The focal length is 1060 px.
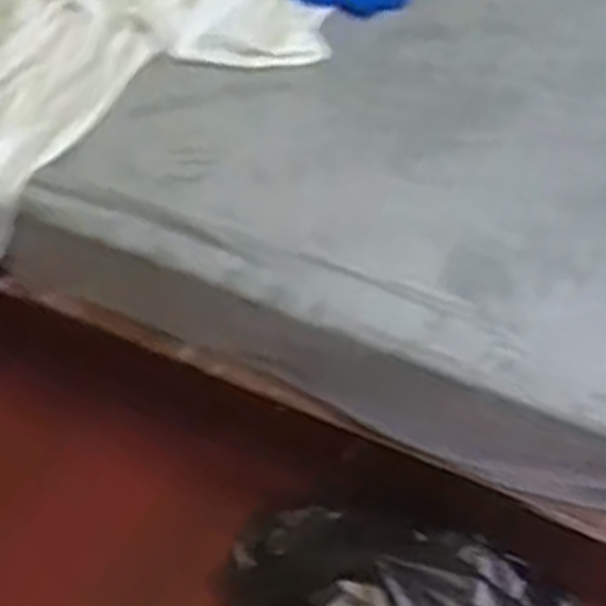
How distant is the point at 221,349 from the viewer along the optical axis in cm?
142.7

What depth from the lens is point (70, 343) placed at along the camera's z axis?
176.3 cm

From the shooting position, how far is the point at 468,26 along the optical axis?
4.947ft

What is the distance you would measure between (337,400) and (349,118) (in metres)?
0.370

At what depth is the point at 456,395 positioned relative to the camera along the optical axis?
1.245 meters

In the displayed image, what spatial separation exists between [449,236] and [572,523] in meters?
0.377

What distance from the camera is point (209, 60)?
57.95 inches

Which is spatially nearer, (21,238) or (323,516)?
(323,516)

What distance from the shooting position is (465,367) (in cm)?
116.6

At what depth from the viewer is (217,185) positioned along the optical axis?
1.364 m

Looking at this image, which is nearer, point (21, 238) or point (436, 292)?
point (436, 292)

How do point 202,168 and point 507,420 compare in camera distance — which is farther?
point 202,168

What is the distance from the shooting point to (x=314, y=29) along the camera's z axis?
1.493 metres

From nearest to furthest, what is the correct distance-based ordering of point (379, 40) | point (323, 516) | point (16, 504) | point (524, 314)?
point (524, 314)
point (323, 516)
point (379, 40)
point (16, 504)

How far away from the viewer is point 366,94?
1.429 metres

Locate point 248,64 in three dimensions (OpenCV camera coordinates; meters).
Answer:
(-0.072, -0.322, 1.463)

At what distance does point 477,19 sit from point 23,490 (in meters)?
0.987

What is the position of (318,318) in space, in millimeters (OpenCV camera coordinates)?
(18, 18, 1213)

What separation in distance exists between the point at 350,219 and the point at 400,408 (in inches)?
9.57

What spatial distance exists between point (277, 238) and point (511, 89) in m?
0.392

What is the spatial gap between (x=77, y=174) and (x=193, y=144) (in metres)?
0.153

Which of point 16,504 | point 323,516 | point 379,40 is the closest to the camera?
point 323,516

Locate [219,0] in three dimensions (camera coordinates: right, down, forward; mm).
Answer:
(-122, -447, 1618)
